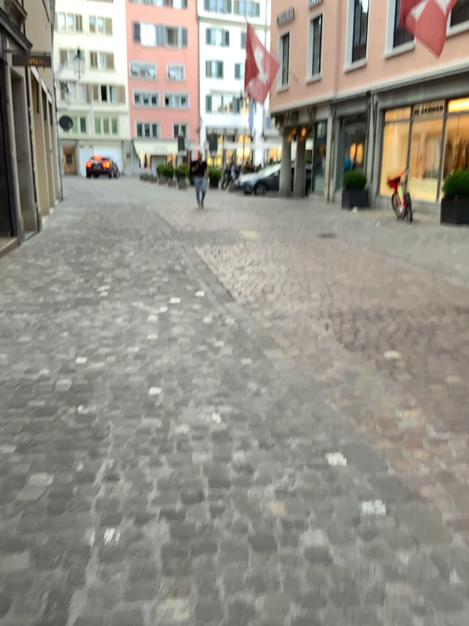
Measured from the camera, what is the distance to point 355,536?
2119mm

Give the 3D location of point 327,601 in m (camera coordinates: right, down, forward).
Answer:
(0.28, 0.88, 1.79)

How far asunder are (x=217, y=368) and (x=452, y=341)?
5.94 feet

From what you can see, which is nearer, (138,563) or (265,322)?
(138,563)

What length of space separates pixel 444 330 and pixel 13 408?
323 cm

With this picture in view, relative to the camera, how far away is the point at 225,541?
6.72 ft

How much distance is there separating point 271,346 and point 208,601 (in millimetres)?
2610

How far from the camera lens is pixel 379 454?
2706mm

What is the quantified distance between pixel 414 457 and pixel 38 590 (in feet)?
5.52

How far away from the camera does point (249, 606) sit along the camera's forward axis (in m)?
1.75

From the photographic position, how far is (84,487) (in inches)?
93.3

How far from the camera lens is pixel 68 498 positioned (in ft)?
7.51

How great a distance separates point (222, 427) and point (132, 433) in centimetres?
45

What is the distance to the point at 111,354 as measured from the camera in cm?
399

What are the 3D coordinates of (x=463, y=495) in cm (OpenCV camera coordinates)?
(93, 74, 237)

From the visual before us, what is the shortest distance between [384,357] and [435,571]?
2.19m

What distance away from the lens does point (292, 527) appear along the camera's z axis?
215 centimetres

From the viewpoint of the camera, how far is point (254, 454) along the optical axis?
269 centimetres

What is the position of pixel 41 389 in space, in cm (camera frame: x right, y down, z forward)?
(-112, 45, 336)
